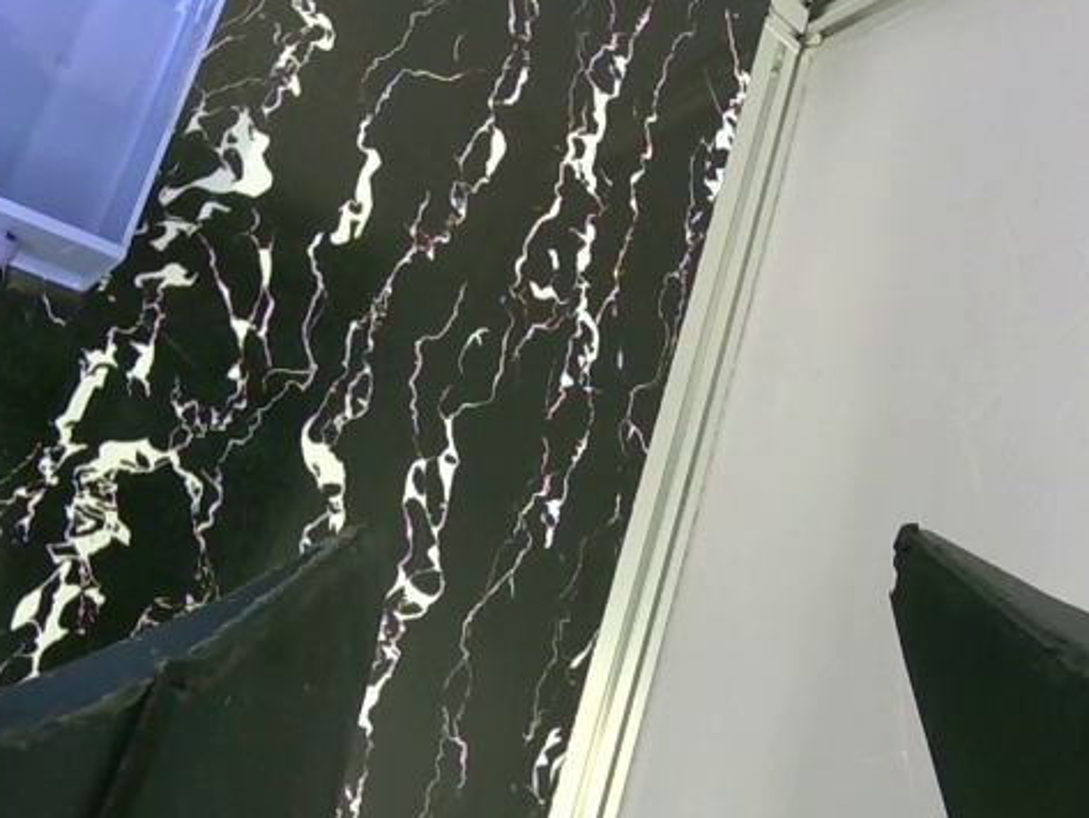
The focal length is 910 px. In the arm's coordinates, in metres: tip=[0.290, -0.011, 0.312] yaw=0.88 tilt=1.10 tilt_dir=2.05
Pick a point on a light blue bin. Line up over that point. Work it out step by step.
Light blue bin: pixel (63, 28)
Spot straight below the gripper: (215, 530)
Error right in the picture ~ -0.066 m
Error up in the picture ~ 0.201 m
Picture right, in the arm's axes = (cos(yaw), sin(yaw)) = (cos(0.88), sin(0.88)) = (0.637, 0.771)
Picture up, in the arm's axes = (-sin(yaw), cos(yaw)) = (-0.771, 0.637)
Move = error right * picture right + error up * picture up = -0.066 * (0.637, 0.771) + 0.201 * (-0.771, 0.637) = (-0.197, 0.077) m
Target = tip + move = (0.290, -0.011) + (-0.197, 0.077) = (0.093, 0.066) m
Length of the move = sqrt((-0.197)**2 + 0.077**2) = 0.212 m
Lined up before moving (within 0.02 m)? 0.212 >= 0.02, so no
